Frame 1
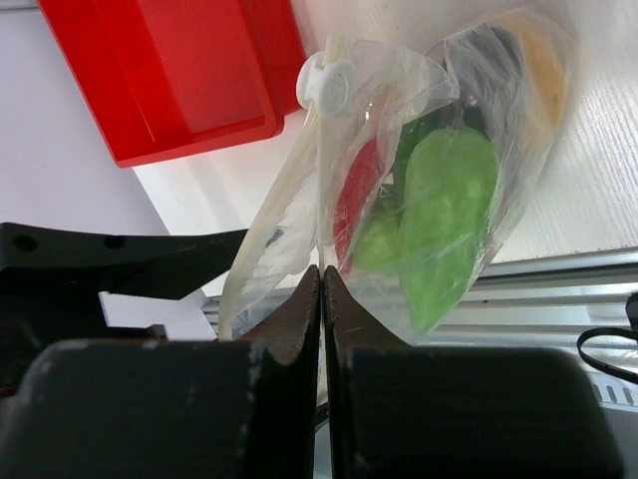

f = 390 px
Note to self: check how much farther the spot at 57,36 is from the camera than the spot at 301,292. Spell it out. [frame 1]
four hundred sixty-seven millimetres
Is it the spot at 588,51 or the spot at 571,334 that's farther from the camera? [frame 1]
the spot at 571,334
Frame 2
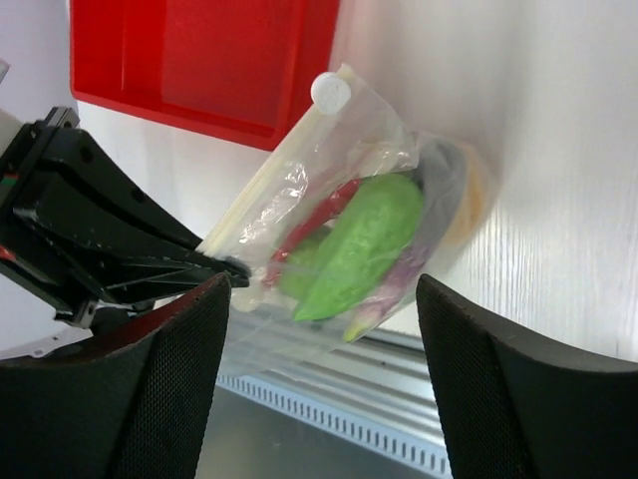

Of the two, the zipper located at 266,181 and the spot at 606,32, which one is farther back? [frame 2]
the spot at 606,32
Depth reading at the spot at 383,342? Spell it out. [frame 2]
four hundred thirty-seven millimetres
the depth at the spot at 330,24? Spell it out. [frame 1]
three hundred fifty-seven millimetres
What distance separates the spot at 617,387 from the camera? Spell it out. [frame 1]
three hundred thirty-four millimetres
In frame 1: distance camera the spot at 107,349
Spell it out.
thirty-five millimetres
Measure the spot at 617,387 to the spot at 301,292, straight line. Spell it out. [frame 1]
three hundred fifty-four millimetres
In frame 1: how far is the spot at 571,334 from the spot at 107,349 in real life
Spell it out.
three hundred ninety-five millimetres
